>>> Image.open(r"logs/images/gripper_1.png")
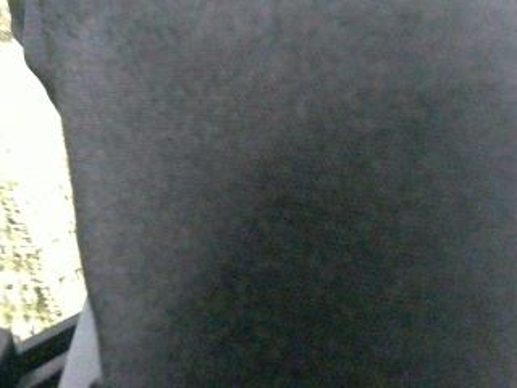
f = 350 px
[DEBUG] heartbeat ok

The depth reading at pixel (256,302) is 4.7 centimetres.
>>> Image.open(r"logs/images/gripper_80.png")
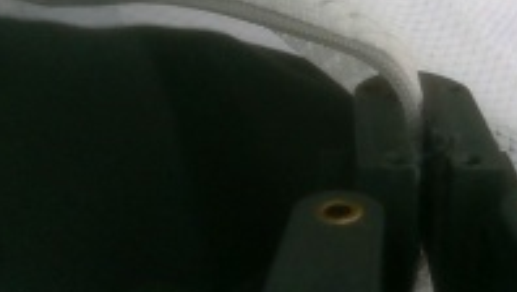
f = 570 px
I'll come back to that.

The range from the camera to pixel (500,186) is 7.5 centimetres.
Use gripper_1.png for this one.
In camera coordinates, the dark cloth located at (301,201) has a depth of 4.6 centimetres.
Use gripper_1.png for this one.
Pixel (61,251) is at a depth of 20.6 centimetres.
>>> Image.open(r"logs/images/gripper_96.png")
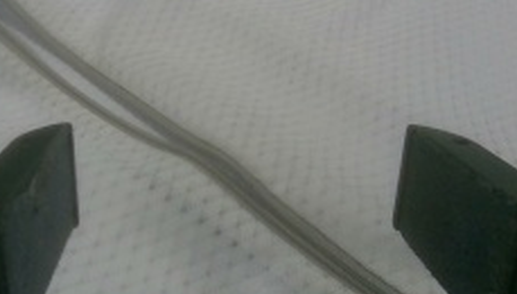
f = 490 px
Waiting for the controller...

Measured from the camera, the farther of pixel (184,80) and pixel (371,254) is pixel (184,80).
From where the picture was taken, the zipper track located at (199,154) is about 19.4 centimetres away.
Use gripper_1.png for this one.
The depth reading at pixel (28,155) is 22.0 centimetres.
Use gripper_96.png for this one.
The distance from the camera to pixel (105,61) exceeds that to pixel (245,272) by 5.5 centimetres.
